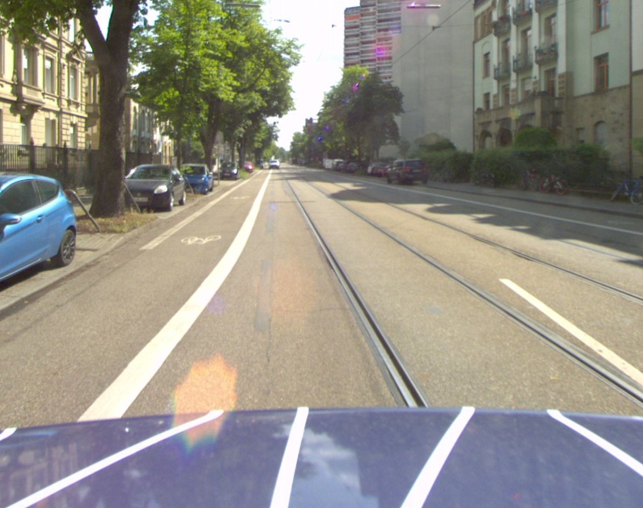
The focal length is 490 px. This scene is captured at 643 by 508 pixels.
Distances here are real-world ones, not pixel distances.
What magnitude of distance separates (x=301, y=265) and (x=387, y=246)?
94.5 inches

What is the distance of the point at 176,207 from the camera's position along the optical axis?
17730mm

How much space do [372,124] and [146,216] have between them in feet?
154

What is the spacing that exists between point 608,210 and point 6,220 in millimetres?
16040

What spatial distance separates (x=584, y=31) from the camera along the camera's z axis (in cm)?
2715

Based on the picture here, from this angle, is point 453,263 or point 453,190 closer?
point 453,263

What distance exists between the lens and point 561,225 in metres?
12.8

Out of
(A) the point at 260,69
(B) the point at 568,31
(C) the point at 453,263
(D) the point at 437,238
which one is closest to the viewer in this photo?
(C) the point at 453,263

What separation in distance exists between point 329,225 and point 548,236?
4990mm

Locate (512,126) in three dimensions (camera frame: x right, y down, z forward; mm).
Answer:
(12900, -8633, 32639)

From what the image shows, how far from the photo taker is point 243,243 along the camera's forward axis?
988cm

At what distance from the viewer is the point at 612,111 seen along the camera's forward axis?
84.7ft

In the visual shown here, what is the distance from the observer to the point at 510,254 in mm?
8826

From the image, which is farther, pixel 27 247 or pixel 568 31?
pixel 568 31

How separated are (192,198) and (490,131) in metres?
25.0

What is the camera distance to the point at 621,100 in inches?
985

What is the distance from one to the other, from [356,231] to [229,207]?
286 inches

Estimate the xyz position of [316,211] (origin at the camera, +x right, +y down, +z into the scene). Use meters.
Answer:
(-0.20, -1.42, 15.77)

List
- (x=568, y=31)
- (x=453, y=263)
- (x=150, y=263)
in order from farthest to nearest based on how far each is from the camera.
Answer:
(x=568, y=31), (x=150, y=263), (x=453, y=263)

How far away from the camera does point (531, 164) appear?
24.0 metres

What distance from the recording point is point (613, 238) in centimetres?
1076

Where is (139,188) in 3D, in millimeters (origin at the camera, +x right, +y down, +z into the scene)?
(-5599, -2013, 14621)

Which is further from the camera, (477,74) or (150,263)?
(477,74)
